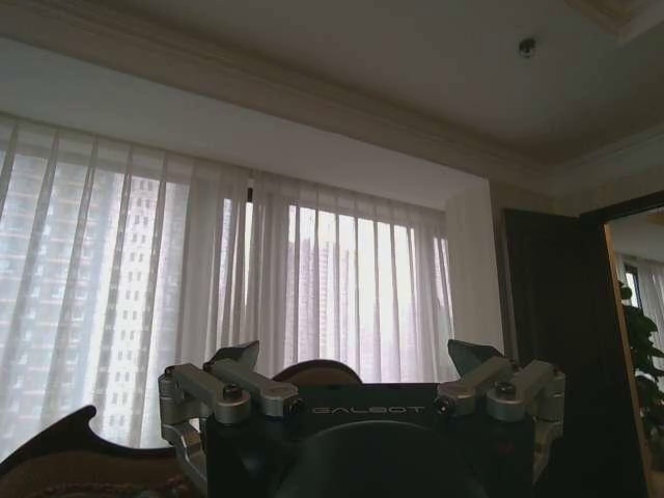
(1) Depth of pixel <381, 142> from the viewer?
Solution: About 2.27 m from the camera.
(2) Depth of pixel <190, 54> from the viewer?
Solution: About 1.80 m from the camera.
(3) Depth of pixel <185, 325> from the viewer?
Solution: About 2.41 m from the camera.
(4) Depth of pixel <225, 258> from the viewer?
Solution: About 2.62 m from the camera.
